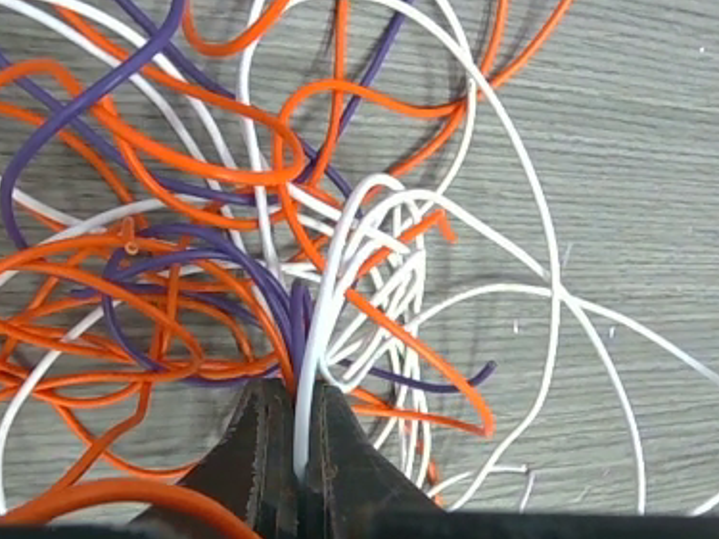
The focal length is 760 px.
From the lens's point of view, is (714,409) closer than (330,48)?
No

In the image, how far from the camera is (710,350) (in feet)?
0.786

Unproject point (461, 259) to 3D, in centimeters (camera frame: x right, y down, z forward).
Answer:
(2.5, -0.2, 18.8)

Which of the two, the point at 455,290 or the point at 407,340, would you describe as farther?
the point at 455,290

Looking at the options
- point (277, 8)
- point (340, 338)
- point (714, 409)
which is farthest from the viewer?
point (714, 409)

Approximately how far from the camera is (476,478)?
0.695 feet

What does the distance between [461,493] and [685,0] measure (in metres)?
0.141

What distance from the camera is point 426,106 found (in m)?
0.171

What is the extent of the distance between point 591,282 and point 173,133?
12.1cm

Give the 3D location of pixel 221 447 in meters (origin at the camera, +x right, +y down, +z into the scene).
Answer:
(-0.019, 0.025, 0.103)

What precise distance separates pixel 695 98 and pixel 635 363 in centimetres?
7.7

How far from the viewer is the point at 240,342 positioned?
0.531ft

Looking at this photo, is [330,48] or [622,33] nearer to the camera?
[330,48]

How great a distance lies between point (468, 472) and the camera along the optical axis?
0.212 metres

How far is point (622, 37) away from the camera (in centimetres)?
18.8

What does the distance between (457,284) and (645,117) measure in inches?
2.57

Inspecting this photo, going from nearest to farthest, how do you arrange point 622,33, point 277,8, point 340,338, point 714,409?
point 277,8 → point 340,338 → point 622,33 → point 714,409

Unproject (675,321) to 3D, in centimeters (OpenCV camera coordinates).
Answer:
(9.4, 1.6, 22.9)

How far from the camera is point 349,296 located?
0.472 feet

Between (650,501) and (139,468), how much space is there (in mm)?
173

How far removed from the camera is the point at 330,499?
84mm

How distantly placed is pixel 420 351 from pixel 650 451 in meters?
0.127

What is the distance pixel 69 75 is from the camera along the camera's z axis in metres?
0.128
